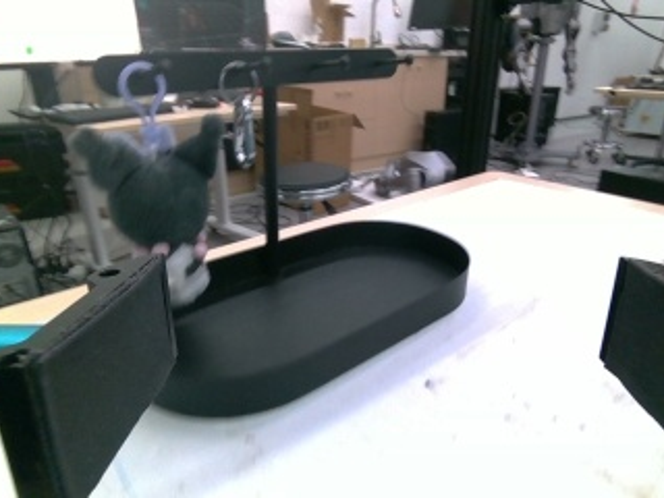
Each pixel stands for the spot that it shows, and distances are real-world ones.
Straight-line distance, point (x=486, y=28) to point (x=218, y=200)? 1.35 m
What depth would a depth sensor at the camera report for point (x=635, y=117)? 4.28 m
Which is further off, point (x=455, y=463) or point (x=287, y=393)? Point (x=287, y=393)
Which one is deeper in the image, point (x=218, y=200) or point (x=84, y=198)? Point (x=218, y=200)
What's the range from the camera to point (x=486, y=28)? 1.39 m
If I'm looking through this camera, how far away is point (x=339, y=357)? 0.28 m
